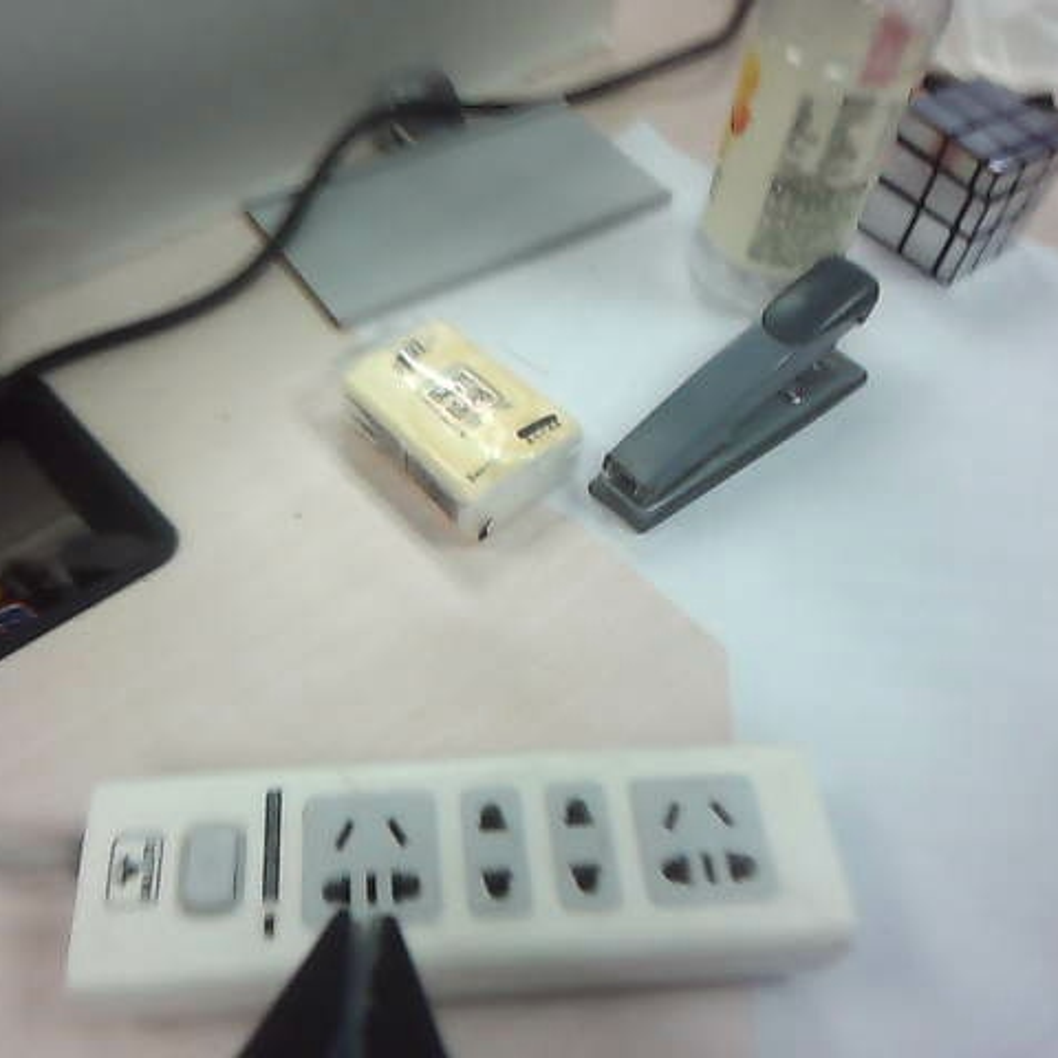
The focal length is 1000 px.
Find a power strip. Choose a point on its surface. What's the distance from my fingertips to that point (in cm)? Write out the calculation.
Where the fingertips would meet: pixel (363, 932), depth ~ 9.5 cm
Power strip: pixel (455, 876), depth ~ 25.5 cm
Ahead = object depth - fingertip depth = 25.5 - 9.5 = 16.0 cm
Right of the fingertips ~ 0.8 cm
Down from the fingertips ~ 5.0 cm
Distance = sqrt(ahead**2 + right**2 + down**2) = sqrt(16.0**2 + 0.8**2 + 5.0**2) = 16.8 cm
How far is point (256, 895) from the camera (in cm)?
24.9
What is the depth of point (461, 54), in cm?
49.3
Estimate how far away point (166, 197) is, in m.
0.43
